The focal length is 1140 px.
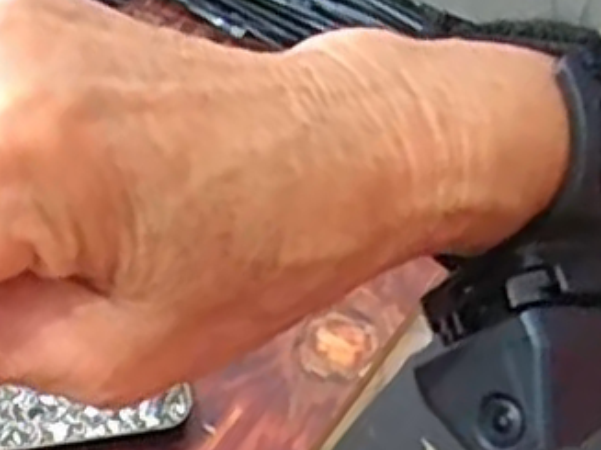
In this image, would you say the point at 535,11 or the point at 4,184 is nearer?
the point at 4,184

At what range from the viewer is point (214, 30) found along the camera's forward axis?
2.065 feet

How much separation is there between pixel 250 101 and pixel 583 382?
9.6 centimetres

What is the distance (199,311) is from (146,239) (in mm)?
18

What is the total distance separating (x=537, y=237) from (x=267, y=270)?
3.04 inches

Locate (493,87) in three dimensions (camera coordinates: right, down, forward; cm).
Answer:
(3.9, -2.8, 23.5)

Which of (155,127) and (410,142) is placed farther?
(410,142)

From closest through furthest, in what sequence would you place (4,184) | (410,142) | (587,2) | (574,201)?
(4,184) → (410,142) → (574,201) → (587,2)

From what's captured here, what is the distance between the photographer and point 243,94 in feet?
0.676

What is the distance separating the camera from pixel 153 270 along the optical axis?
19.0 centimetres

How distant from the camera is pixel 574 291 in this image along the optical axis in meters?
0.252

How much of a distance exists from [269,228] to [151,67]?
3.5 cm

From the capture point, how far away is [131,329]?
196 millimetres

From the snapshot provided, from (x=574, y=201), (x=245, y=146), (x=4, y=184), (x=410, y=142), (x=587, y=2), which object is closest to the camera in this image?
(x=4, y=184)

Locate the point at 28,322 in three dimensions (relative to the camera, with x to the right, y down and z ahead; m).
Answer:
(-0.049, 0.017, 0.200)

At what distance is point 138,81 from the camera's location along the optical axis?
19.4cm

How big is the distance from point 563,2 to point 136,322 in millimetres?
466

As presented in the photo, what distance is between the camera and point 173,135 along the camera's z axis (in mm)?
191

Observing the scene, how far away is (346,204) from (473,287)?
63 millimetres

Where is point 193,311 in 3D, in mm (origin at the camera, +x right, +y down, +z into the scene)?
(-19, 15, 197)

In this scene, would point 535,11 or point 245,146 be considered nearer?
point 245,146

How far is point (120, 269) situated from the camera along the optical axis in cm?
18.9

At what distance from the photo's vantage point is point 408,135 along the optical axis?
0.220m
